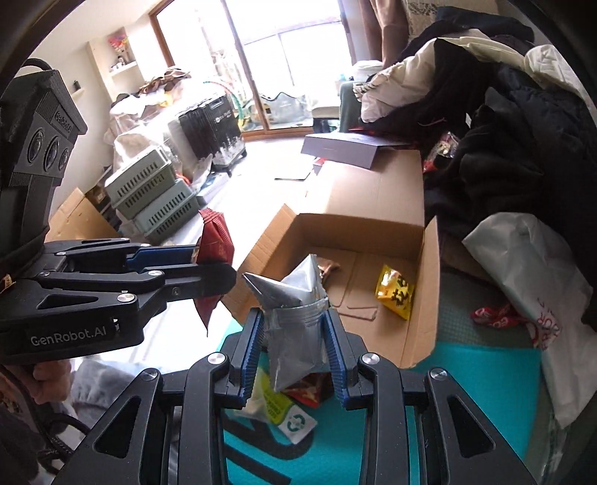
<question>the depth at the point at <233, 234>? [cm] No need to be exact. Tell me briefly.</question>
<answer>From the viewpoint of this photo, the point at <233, 234> is 123 centimeters away.</answer>
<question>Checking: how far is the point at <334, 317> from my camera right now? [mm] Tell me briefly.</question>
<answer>The point at <334, 317> lies at roughly 105 millimeters from the camera.</answer>
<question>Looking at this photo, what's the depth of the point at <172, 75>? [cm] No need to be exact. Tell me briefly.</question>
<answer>The camera is separated from the point at <172, 75> by 147 centimeters.</answer>
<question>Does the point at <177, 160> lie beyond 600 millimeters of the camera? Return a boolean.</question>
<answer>true</answer>
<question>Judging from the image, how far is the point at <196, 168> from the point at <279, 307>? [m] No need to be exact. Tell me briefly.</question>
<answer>Measured in 3D, the distance from the point at <196, 168> to the point at <279, 307> is 1.88 meters.</answer>
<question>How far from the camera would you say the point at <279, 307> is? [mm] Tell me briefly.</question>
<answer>The point at <279, 307> sits 113 millimeters from the camera.</answer>
